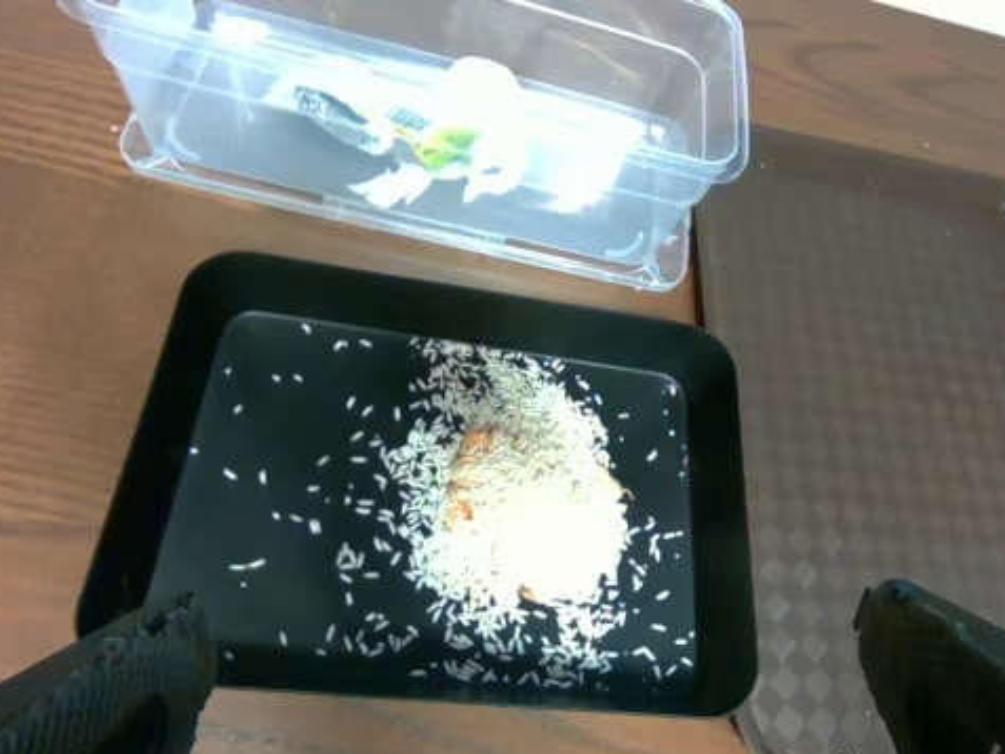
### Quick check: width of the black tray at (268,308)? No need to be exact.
Around 19 centimetres across.

